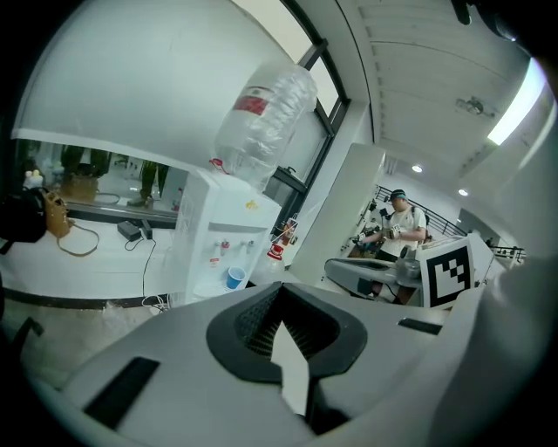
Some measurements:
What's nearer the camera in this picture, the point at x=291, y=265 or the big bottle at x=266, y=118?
big bottle at x=266, y=118
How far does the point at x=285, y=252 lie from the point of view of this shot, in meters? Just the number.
1.578
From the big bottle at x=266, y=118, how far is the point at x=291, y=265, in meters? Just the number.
1.681
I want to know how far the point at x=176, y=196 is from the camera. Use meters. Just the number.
0.868
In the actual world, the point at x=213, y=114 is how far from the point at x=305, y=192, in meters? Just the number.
1.336
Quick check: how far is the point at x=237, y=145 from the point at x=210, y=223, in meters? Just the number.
0.256
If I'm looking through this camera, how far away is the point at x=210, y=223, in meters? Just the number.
0.369
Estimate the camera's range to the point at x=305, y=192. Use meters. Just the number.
1.702
